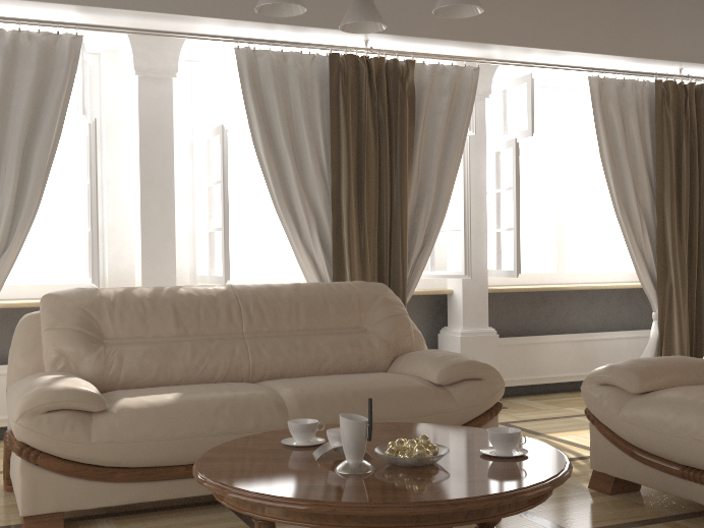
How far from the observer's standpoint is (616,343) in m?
6.84

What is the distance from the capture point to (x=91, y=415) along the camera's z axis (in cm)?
342

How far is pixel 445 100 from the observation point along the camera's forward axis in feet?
18.1

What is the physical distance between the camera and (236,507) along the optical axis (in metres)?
2.51

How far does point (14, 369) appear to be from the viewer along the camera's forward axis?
12.8 ft

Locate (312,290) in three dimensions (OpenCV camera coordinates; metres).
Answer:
(-0.20, 0.13, 4.50)

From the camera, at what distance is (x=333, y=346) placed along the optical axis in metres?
4.32

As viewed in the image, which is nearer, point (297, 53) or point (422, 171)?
point (297, 53)

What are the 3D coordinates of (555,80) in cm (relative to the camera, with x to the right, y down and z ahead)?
(149, -134, 664)

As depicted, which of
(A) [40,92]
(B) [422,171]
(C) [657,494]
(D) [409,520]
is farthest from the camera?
(B) [422,171]

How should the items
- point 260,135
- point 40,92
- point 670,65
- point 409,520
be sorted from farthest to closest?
point 670,65 → point 260,135 → point 40,92 → point 409,520

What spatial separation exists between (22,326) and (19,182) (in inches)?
35.9

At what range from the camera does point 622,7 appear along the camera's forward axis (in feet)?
19.3

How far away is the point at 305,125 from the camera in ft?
16.9

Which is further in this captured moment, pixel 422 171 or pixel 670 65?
pixel 670 65

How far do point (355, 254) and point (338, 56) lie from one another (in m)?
1.14

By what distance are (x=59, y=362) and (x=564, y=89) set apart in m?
4.57

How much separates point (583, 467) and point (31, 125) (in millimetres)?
3239

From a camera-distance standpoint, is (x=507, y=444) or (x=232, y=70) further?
(x=232, y=70)

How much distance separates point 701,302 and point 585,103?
1802mm

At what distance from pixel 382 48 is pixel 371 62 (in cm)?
33

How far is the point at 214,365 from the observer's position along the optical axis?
13.4 feet

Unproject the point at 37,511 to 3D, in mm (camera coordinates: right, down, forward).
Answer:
(-1165, 915, 3311)
